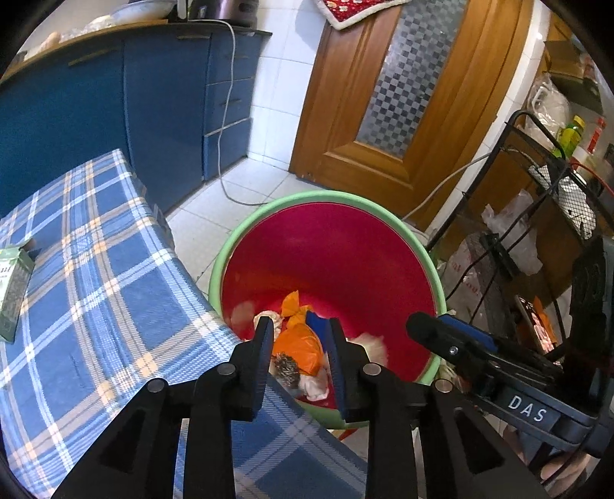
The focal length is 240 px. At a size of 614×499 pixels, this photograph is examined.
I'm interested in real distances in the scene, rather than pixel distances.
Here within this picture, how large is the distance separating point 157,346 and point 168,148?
84.5 cm

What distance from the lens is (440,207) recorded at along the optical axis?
3.613 ft

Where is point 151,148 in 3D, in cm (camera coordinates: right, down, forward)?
(-51.0, -38.3, 61.8)

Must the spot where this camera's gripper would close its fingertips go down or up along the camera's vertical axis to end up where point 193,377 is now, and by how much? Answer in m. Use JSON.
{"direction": "down", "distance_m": 0.031}

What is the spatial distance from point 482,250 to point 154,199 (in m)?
1.02

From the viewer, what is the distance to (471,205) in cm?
43.4

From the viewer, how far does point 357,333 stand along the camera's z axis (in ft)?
1.31

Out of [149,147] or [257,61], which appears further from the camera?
[257,61]

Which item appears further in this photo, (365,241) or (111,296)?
(365,241)

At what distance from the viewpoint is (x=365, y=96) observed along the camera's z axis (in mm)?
826

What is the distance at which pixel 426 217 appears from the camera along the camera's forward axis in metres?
1.18

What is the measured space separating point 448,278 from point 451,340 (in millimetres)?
467

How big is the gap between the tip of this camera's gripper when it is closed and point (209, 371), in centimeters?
6.6

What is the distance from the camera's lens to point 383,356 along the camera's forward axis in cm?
31.0

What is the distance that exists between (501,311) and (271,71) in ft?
4.22

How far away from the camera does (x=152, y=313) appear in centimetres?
13.0

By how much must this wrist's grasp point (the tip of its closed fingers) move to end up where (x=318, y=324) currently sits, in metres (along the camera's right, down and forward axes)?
(0.029, 0.074, 0.271)

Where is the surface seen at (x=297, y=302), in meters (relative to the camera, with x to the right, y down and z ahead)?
(-0.008, 0.072, 0.424)

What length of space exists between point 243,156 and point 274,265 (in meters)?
1.17

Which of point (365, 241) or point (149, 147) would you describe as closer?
point (365, 241)

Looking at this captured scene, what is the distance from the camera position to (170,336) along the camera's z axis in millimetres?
125

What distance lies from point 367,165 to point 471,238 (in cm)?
78.0

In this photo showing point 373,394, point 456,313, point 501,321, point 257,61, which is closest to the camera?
point 373,394

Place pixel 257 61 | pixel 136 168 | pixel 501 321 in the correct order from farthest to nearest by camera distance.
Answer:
pixel 257 61
pixel 136 168
pixel 501 321

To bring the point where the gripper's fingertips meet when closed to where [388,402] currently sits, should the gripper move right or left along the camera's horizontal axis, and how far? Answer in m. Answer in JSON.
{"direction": "right", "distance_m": 0.026}

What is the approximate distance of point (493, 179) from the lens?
1.237 feet

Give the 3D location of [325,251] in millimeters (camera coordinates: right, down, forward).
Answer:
(34, -14, 336)
